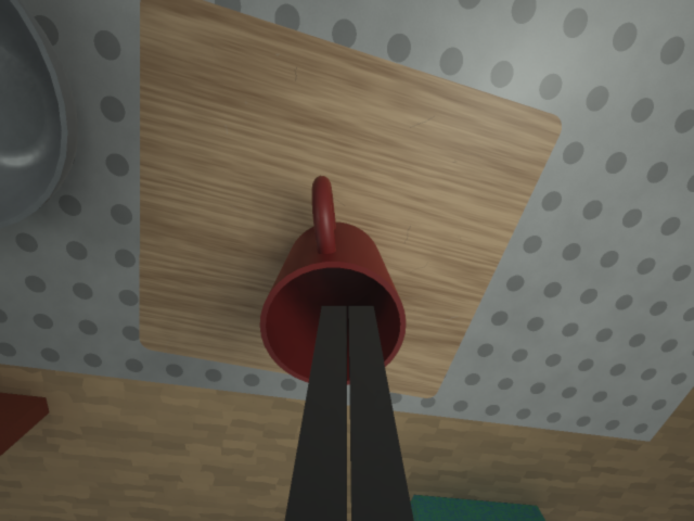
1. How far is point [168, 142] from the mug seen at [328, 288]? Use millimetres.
152mm.
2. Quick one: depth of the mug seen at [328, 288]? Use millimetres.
226mm.
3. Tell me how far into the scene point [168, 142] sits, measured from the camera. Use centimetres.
18.8cm.
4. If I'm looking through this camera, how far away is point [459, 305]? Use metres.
0.240m.
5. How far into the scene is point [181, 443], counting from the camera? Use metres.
1.454m.
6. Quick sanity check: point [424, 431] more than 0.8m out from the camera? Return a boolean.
True
